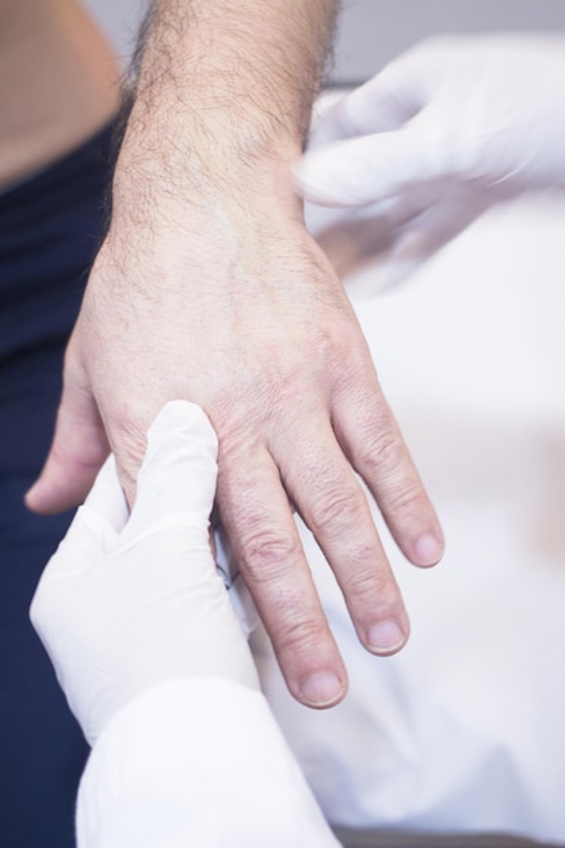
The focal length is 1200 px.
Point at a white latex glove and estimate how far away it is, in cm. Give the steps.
Pixel: (142, 580)
Edge pixels: (91, 743), (189, 404)
Size in pixels = √((189 − 91)² + (743 − 404)²) = 353 px
Physical size ≈ 12.5 cm
Distance from the camera = focal length × physical size / size in pixels = 1200 × 12.5 / 353 = 42.5 cm
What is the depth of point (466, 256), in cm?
60.2
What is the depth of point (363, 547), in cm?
44.7
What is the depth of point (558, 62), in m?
0.46
